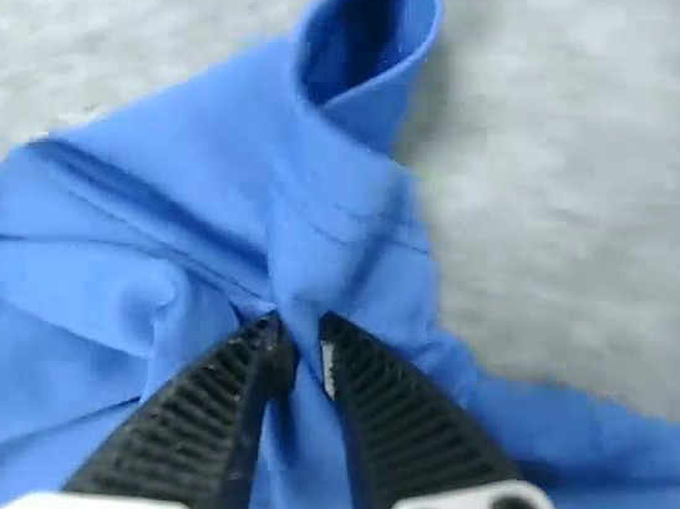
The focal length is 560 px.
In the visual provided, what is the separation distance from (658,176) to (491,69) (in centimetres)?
4.5

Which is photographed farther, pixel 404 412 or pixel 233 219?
pixel 233 219

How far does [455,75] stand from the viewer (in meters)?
0.124

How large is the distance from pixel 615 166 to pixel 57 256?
13.5 cm

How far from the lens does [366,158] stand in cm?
11.2

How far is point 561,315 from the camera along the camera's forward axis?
5.43 inches

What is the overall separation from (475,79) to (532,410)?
0.263 feet

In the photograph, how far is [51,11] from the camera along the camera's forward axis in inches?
5.43

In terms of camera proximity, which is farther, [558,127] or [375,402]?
[558,127]

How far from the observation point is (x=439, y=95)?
0.412 ft

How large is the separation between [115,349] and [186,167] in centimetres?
5.3

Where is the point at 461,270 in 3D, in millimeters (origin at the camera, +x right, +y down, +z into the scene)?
(29, 4, 136)

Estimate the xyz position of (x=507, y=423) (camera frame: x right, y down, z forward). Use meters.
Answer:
(0.041, 0.042, 0.140)

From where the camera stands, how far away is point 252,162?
130mm

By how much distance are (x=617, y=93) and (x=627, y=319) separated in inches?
2.10

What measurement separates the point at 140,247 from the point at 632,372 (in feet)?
0.413

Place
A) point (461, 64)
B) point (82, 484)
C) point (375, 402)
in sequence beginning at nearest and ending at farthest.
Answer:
1. point (82, 484)
2. point (375, 402)
3. point (461, 64)

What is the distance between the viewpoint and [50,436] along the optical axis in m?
0.153

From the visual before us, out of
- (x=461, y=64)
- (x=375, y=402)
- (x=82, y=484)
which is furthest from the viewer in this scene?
(x=461, y=64)

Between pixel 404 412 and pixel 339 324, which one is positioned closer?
pixel 404 412

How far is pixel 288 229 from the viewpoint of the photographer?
126 mm

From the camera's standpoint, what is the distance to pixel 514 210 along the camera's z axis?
0.433 feet

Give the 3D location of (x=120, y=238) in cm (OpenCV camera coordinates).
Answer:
(-5.5, -0.4, 14.1)
